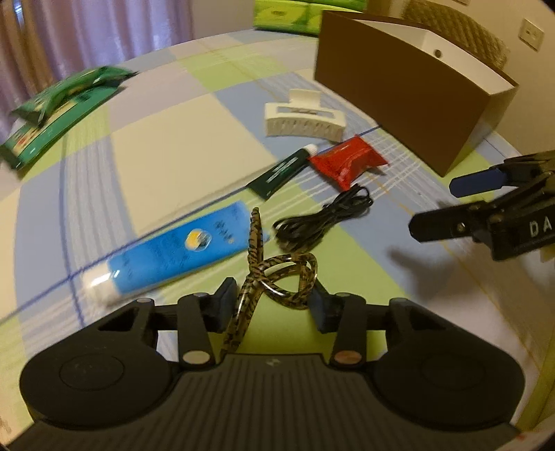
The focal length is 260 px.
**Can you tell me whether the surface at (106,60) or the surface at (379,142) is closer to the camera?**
the surface at (379,142)

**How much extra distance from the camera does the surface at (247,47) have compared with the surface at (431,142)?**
approx. 18.8 centimeters

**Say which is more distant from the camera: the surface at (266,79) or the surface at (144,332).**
the surface at (266,79)

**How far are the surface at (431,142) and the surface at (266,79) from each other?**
approx. 24.7 centimeters

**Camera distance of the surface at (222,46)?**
approx. 43.7 centimeters

